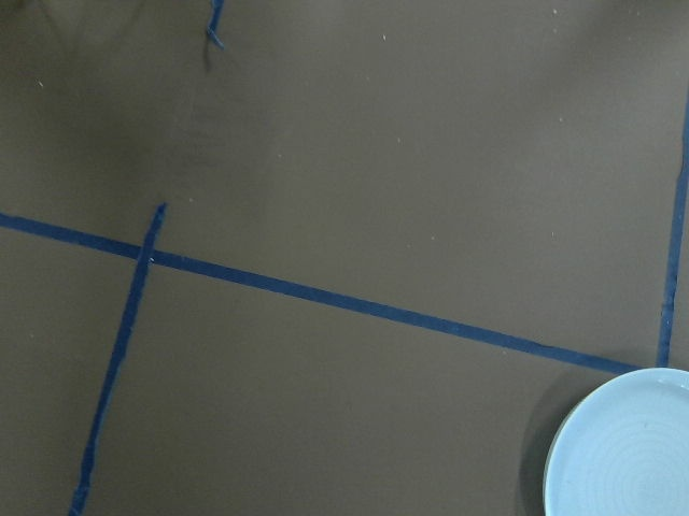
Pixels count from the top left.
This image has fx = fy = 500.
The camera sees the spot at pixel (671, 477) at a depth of 14.8 inches.
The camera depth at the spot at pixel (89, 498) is 13.4 inches.
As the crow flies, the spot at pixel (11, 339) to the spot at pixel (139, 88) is 8.0 inches.
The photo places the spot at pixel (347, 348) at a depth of 14.6 inches.
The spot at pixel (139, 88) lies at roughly 14.9 inches from the camera.
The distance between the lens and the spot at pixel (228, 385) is 14.1 inches.
